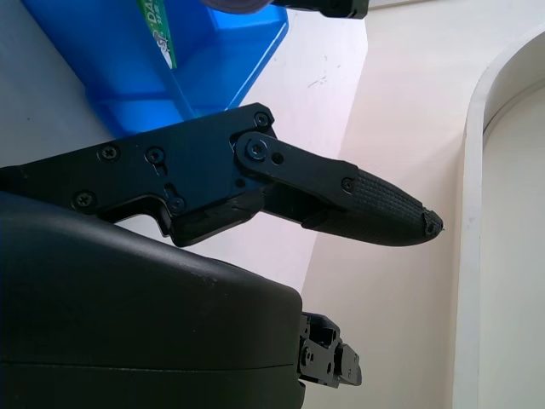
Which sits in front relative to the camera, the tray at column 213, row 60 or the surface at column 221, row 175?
surface at column 221, row 175

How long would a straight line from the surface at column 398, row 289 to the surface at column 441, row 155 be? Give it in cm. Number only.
29.6

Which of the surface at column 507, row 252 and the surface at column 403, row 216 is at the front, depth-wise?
surface at column 403, row 216

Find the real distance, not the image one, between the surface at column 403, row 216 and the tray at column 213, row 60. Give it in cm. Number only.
21.6

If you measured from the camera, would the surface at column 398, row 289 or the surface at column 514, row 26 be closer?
surface at column 398, row 289

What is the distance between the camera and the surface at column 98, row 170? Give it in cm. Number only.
7.4

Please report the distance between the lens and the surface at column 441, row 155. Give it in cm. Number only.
70.0

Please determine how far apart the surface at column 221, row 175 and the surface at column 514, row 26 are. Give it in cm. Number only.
95.2

